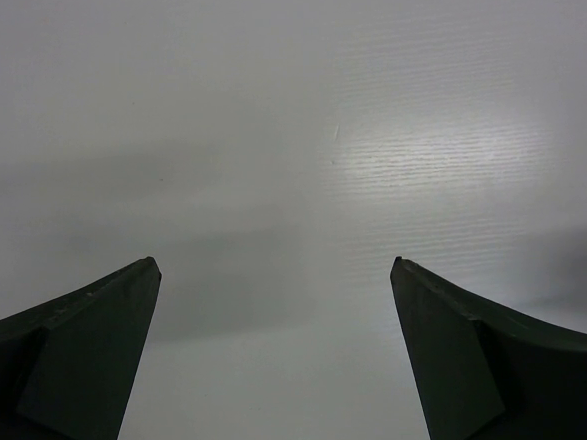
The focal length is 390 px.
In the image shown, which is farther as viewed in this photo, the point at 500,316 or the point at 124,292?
the point at 124,292

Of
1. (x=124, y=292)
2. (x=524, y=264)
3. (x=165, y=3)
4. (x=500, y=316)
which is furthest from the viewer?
(x=524, y=264)

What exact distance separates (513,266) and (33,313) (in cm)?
29.4

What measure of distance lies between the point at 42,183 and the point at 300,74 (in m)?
0.192

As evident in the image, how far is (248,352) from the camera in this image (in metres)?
0.284

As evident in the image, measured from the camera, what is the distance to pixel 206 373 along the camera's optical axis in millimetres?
285

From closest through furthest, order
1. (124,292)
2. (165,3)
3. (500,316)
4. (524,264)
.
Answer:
1. (500,316)
2. (124,292)
3. (165,3)
4. (524,264)

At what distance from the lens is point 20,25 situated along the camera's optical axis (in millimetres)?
256

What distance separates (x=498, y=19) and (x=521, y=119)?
2.74 inches

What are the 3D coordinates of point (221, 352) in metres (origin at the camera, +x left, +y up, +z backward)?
(0.052, -0.096, -0.284)

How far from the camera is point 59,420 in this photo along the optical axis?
0.286 ft

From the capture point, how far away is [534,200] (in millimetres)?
280

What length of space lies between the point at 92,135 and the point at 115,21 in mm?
77

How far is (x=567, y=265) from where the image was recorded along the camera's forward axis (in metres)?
0.285

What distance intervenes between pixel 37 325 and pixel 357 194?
0.220 meters

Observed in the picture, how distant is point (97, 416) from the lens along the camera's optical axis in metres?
0.104

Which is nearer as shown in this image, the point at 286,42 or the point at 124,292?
the point at 124,292

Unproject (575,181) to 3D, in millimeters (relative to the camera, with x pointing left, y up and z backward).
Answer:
(-202, 28, -279)

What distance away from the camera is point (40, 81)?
260 millimetres

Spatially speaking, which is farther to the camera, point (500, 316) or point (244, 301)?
point (244, 301)

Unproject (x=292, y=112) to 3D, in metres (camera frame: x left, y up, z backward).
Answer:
(0.001, 0.074, -0.268)

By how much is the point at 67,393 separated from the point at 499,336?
0.313ft

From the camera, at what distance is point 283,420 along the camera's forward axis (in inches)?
11.45
